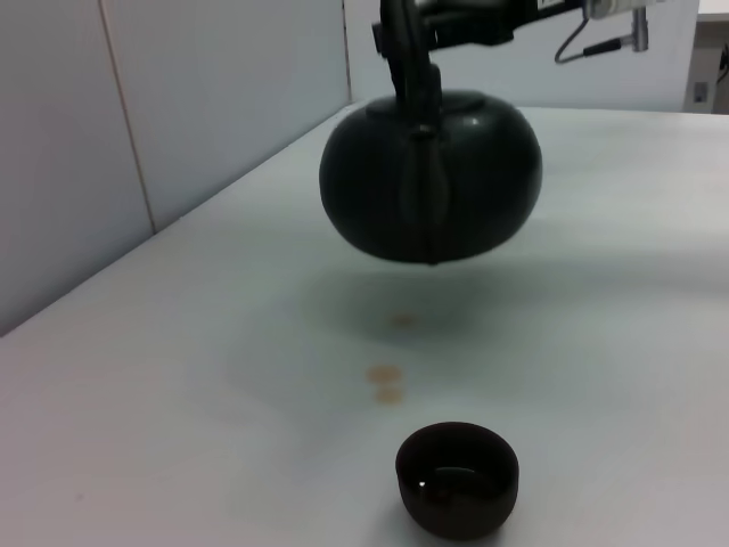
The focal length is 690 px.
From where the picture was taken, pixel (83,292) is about 51.4 cm away.
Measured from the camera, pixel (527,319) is 43.2 cm away.
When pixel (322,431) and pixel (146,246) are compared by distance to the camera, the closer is pixel (322,431).
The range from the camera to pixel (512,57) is 80.8 cm.
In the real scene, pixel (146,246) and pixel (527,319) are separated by 31.8 cm, point to point.
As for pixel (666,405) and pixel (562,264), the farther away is pixel (562,264).
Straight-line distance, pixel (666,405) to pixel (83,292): 39.5 cm.
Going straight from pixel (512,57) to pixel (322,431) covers 59.2 cm.
